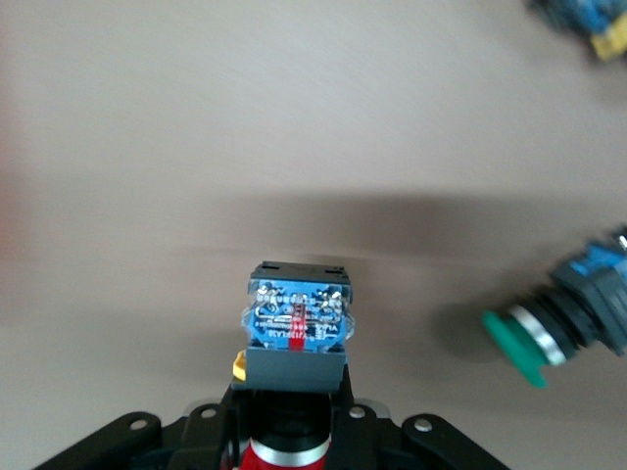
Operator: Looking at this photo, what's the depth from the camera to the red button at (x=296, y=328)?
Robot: ~12.0cm.
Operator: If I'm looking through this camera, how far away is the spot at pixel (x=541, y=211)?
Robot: ~17.2cm.
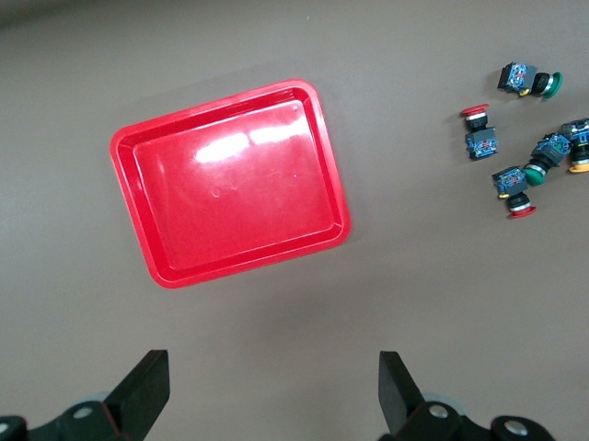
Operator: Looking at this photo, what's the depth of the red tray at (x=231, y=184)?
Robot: ~57.7cm.
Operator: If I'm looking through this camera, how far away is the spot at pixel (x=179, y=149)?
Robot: ~57.0cm.
